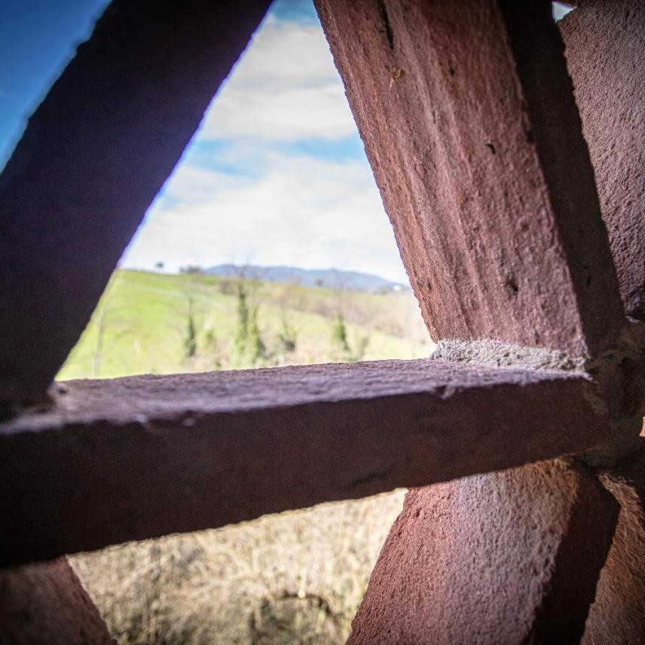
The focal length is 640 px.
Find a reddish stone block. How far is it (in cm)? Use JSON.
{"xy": [492, 559], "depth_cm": 33.6}
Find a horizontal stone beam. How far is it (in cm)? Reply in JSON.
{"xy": [271, 441], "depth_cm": 24.2}
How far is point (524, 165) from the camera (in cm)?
30.9
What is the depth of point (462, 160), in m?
0.329
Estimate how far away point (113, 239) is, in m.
0.238
